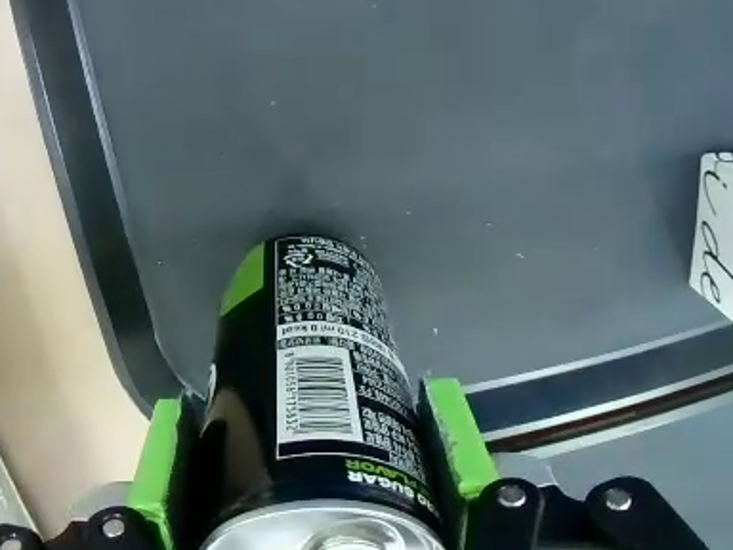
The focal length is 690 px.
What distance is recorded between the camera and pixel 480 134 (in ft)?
0.705

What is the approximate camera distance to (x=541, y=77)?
0.210 m

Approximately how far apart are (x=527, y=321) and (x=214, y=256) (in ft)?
0.370

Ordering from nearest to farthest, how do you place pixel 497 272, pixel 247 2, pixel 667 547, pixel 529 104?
pixel 667 547, pixel 247 2, pixel 529 104, pixel 497 272

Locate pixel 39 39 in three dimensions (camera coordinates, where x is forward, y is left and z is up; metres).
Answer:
(0.182, 0.097, 0.071)

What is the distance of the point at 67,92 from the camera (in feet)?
0.628

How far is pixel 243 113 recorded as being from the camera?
0.664ft

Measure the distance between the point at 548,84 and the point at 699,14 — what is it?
63 millimetres

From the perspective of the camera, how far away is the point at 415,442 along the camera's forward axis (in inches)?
4.85

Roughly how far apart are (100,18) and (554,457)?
23.7 cm

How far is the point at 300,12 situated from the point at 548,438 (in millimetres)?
187

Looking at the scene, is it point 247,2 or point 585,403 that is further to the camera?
point 585,403

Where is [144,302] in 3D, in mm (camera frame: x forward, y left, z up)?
(223, 74, -10)

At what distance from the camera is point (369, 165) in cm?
21.4

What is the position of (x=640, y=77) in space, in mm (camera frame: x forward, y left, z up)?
(214, -93, 65)

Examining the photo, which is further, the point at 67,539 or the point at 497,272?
the point at 497,272

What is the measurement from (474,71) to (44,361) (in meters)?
0.179

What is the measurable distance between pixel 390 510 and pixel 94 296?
0.495 feet

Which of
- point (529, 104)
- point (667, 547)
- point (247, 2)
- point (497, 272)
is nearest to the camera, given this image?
point (667, 547)

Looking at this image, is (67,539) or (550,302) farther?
(550,302)

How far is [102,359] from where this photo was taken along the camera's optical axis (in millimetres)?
231

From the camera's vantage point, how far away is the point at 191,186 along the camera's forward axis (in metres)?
0.209

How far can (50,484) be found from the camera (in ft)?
0.822
